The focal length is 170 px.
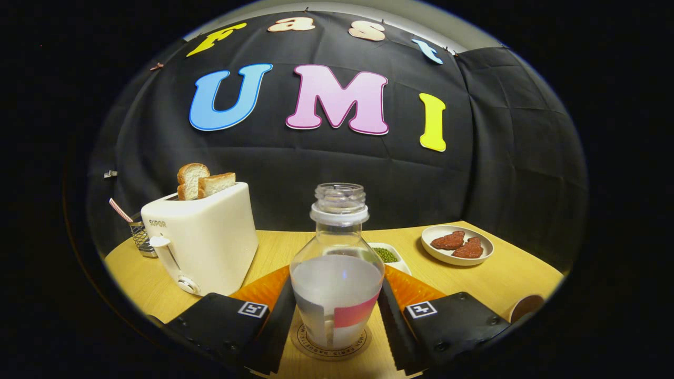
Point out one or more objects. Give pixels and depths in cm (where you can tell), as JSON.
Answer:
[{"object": "round coaster", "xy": [315, 350]}, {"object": "plate", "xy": [457, 257], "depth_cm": 28.2}, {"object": "wire basket", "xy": [141, 238]}, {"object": "brown cup", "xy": [524, 307]}, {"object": "clear bottle", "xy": [337, 273]}, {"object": "white toaster", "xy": [205, 237], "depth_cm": 13.8}]

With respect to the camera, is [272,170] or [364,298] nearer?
[364,298]

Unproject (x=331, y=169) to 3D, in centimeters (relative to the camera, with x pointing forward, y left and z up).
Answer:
(52.1, 2.9, 9.3)

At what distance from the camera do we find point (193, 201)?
0.142 meters

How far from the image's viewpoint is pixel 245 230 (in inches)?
10.19

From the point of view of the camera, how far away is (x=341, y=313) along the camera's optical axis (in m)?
0.085

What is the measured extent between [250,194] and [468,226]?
73.0 cm

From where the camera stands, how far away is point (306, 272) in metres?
0.092

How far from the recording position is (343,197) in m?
0.091

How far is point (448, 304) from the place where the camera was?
0.060m

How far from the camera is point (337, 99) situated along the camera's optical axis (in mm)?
477

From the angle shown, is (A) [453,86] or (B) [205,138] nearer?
(B) [205,138]

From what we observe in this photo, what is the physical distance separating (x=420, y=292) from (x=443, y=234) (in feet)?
1.299

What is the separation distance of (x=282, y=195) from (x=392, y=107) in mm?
520

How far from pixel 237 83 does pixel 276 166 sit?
0.381 metres

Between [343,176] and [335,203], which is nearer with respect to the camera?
[335,203]

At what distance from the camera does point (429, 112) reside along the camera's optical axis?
1.903 ft

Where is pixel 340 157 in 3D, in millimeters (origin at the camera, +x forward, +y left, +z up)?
(520, 0, 138)
